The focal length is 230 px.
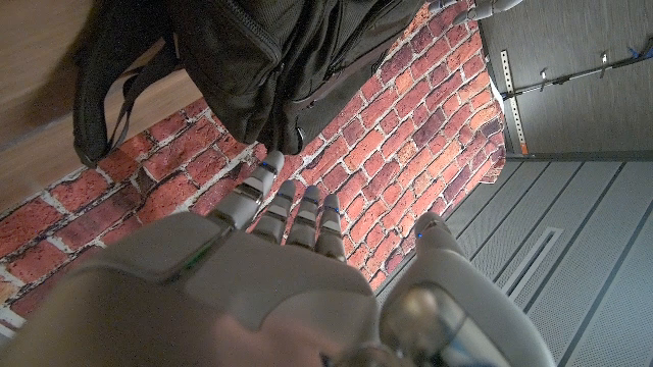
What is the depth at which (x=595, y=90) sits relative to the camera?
155.0cm

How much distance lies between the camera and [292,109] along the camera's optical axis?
24.9 centimetres

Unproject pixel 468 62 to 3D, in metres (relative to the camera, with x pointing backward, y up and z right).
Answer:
(-0.941, 0.495, 0.575)

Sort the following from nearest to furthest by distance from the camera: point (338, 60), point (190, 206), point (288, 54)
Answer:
point (288, 54)
point (338, 60)
point (190, 206)

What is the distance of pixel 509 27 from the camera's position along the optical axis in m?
1.715

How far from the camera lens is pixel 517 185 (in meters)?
1.960

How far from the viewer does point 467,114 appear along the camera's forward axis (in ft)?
3.285

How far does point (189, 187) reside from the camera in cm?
56.3

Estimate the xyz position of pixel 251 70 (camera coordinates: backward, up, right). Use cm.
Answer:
(-18.6, 9.1, -6.5)

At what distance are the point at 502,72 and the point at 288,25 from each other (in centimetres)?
243.3

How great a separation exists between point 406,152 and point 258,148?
0.562 m

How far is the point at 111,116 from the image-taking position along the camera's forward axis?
1.029ft

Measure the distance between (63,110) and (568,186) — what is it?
8.434 ft

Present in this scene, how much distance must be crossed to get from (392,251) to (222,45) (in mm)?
867

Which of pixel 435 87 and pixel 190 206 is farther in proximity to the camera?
pixel 435 87

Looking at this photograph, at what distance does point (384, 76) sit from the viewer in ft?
2.668

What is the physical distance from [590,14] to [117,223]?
8.298 feet

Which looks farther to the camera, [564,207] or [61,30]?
[564,207]

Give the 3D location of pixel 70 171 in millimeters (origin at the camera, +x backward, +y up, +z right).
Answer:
(-497, 40, -570)

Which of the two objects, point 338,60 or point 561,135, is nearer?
point 338,60

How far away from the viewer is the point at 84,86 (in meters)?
0.234

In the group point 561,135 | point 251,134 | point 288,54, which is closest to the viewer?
point 288,54

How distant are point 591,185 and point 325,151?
2.085 metres
